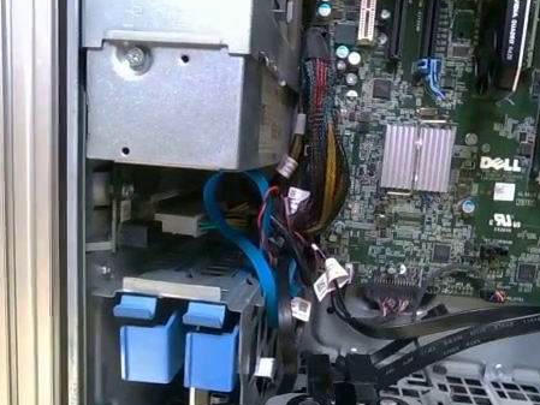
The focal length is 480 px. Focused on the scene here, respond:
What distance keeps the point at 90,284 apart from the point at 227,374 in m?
0.072

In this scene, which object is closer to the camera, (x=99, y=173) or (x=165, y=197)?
(x=99, y=173)

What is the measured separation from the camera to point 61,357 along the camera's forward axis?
20.3cm

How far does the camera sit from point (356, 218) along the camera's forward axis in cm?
32.3

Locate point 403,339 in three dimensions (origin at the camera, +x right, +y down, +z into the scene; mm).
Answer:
(91, 94, 315)

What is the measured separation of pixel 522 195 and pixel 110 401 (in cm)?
27.6

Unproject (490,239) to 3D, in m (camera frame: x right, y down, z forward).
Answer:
(0.148, 0.025, 0.310)

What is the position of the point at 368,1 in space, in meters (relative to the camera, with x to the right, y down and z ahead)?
(0.061, -0.124, 0.295)

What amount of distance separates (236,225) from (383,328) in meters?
0.132

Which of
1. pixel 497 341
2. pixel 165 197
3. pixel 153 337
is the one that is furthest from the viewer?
pixel 497 341

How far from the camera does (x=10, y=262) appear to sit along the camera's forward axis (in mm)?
398

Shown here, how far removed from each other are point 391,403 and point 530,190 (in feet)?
0.791

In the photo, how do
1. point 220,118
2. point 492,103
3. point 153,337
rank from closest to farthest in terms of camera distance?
1. point 220,118
2. point 153,337
3. point 492,103

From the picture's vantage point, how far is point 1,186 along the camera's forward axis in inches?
15.24

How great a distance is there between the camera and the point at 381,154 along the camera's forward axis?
0.315 meters

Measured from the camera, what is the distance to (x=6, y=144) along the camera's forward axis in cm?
38.6

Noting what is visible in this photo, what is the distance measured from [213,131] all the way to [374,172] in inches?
6.35

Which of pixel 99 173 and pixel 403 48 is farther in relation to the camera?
pixel 403 48

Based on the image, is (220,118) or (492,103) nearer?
(220,118)

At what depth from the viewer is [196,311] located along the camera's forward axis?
20.1 centimetres

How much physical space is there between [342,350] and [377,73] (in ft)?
0.649

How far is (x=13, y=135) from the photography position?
1.253 feet

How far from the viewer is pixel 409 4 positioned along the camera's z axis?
0.983ft
